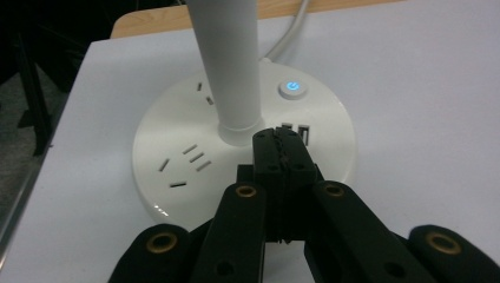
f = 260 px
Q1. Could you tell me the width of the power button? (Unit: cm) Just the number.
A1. 1.5

